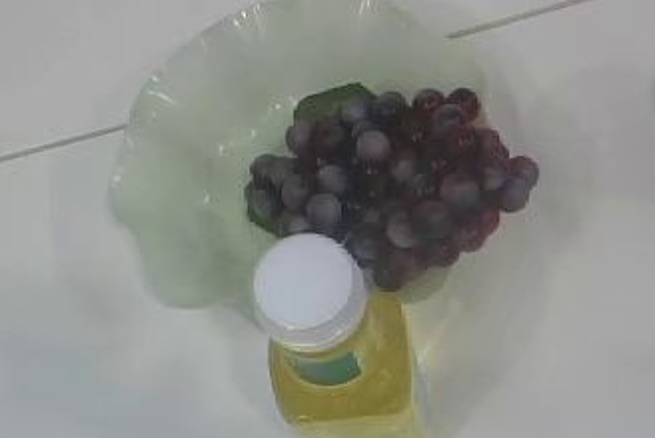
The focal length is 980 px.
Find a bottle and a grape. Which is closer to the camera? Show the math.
Bottle: pixel (340, 355), depth ≈ 37.5 cm
Grape: pixel (372, 145), depth ≈ 51.4 cm
Comparison: 37.5 < 51.4
Answer: bottle
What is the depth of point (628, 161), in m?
0.574
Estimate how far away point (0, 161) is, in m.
0.654
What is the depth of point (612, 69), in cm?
59.9
